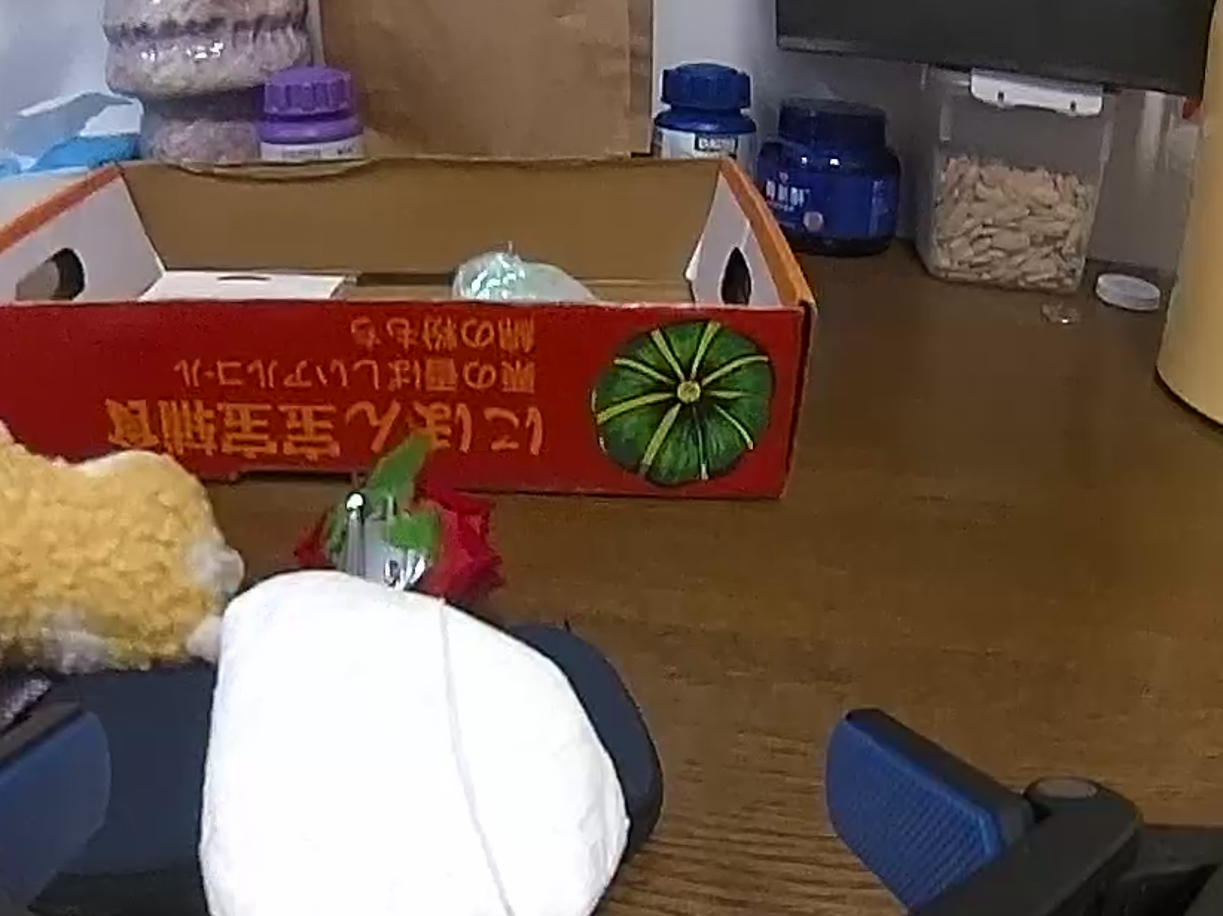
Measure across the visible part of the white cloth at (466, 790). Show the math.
Physical size: about 7.9 cm
Endpoints: (203, 813), (616, 778)
Size in pixels = sqrt((616 - 203)^2 + (813 - 778)^2) = 414 px
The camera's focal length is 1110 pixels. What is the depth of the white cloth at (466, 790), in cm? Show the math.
Distance from the camera = focal length * physical size / size in pixels = 1110 * 7.9 / 414 = 21.2 cm
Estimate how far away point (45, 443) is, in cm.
38.8
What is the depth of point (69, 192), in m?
0.508
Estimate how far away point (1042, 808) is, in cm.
8.5
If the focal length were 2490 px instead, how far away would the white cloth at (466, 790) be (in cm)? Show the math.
Distance from the camera = focal length * physical size / size in pixels = 2490 * 7.9 / 414 = 47.5 cm
